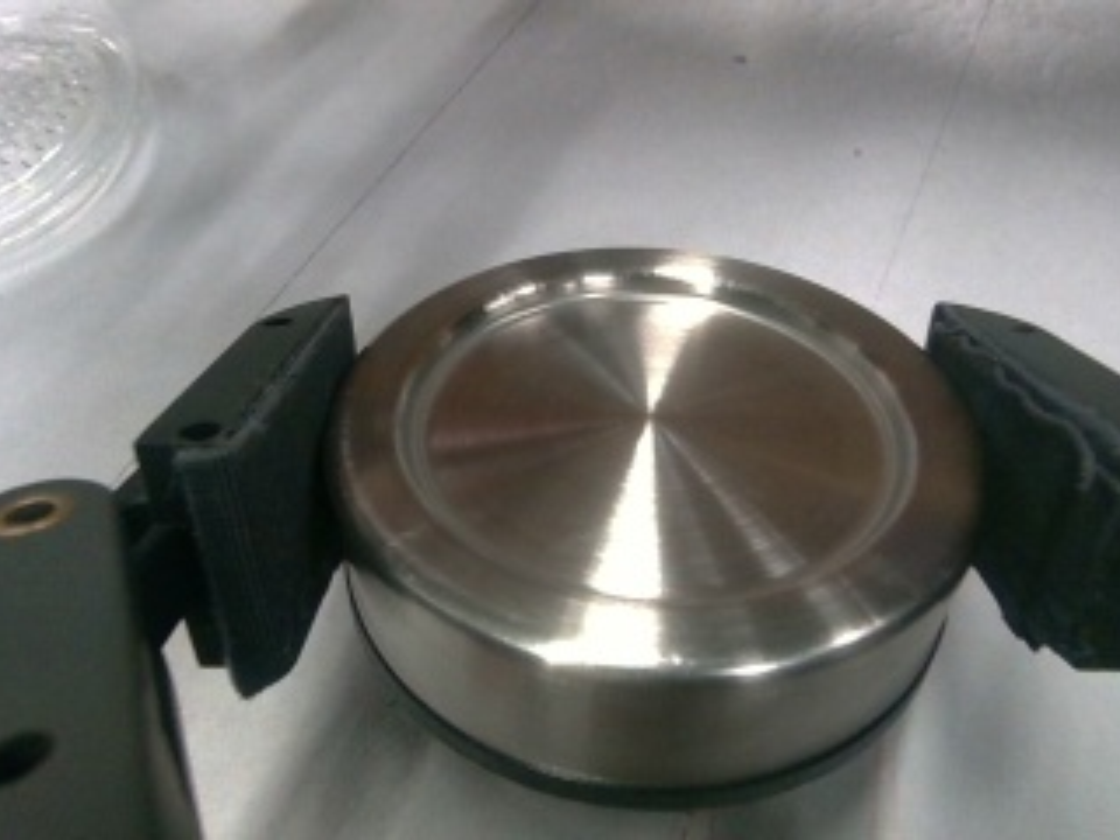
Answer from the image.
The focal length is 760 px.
Q1. Is the lid seen at x=656, y=481 more than 9.5 centimeters in width? (yes/no)
A1. no

